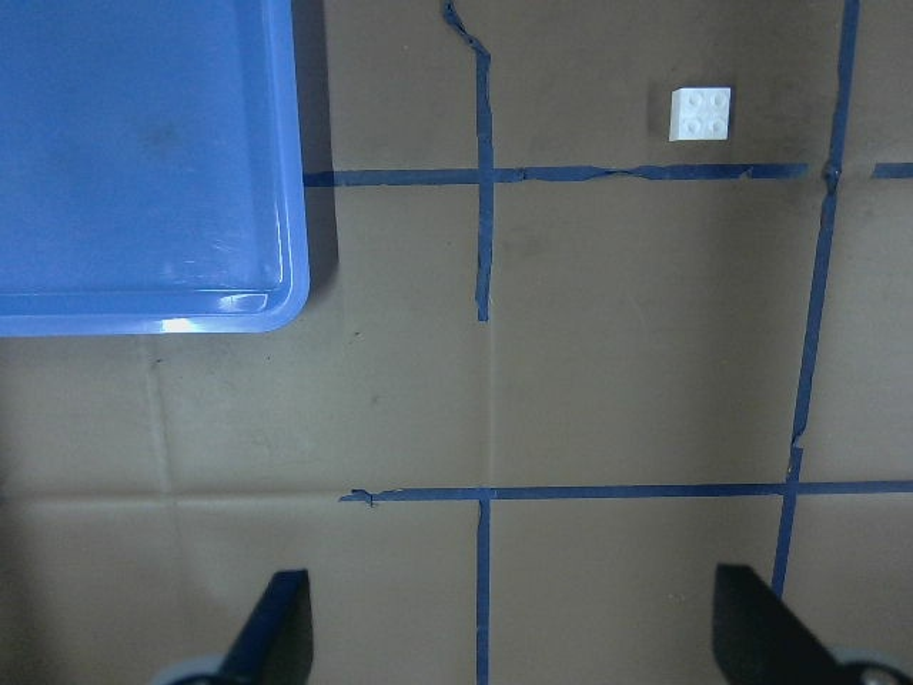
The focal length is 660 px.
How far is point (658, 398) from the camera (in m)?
0.494
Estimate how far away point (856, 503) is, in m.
0.518
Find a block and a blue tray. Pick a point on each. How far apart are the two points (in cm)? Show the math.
Block: pixel (699, 117), depth ≈ 42.3 cm
Blue tray: pixel (153, 193), depth ≈ 45.3 cm
Gap across the image ≈ 36.7 cm
Depth gap = 45.3 - 42.3 = 3.0 cm
Distance = √(gap across the image² + depth gap²) = √(36.7² + 3.0²) = 36.8 cm
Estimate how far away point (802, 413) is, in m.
0.498
